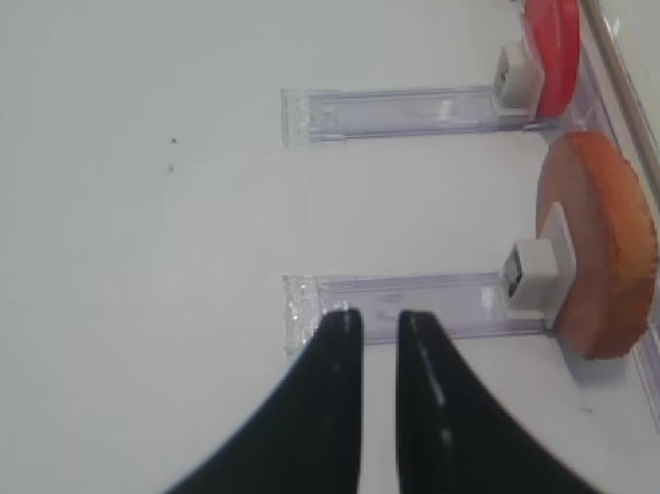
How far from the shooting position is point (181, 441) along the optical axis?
0.323 m

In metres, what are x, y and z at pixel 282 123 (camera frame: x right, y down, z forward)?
(-0.028, -0.072, 0.413)

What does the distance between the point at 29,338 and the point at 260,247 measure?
0.115 meters

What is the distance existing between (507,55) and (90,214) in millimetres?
241

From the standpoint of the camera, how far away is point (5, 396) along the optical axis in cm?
33.8

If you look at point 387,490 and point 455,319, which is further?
point 455,319

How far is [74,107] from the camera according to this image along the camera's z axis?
1.396 feet

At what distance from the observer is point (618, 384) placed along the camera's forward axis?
327 mm

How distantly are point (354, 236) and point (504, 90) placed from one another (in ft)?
0.399

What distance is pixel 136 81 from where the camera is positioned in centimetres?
43.4

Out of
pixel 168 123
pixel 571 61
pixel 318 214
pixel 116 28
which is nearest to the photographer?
pixel 571 61

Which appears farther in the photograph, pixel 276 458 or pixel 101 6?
pixel 101 6

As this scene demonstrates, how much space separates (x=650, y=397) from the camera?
0.323 metres

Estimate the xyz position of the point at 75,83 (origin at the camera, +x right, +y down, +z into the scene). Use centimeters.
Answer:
(-15.4, -10.0, 43.5)

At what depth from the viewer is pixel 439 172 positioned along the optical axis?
0.391 meters

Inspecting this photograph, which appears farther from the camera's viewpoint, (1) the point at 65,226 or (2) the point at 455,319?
(1) the point at 65,226

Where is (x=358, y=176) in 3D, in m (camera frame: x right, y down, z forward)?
(0.016, -0.039, 0.392)

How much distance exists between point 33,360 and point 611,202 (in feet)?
0.871

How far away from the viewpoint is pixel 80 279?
14.42 inches

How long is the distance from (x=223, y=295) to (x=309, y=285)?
4.3 centimetres

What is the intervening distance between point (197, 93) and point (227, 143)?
0.045 metres

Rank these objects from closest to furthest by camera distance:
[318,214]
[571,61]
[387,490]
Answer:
[387,490] < [571,61] < [318,214]

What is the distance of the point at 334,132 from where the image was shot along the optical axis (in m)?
0.409
